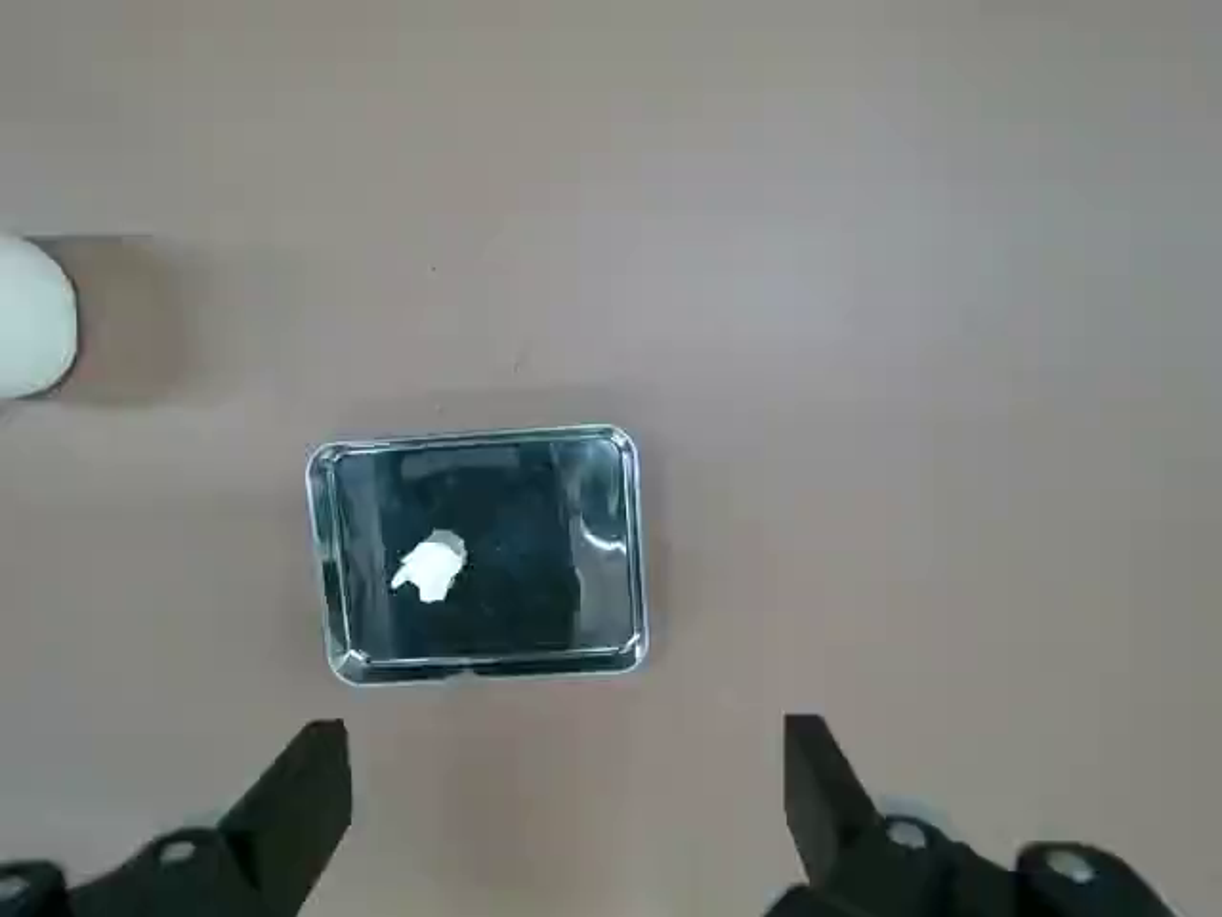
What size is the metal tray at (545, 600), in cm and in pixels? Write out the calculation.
Real size ≈ 26.4 cm
Edge pixels: (319, 564), (640, 547)
Size in pixels = √((640 - 319)² + (564 - 547)²) = 321 px
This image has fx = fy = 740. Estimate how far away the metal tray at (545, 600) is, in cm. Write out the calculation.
Depth = focal length × real size / size in pixels = 740 × 26.4 / 321 = 60.9 cm
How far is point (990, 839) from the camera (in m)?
0.624
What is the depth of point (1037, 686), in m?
0.607
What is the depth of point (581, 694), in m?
0.623
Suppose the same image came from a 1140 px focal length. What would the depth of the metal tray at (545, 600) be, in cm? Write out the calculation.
Depth = focal length × real size / size in pixels = 1140 × 26.4 / 321 = 93.8 cm
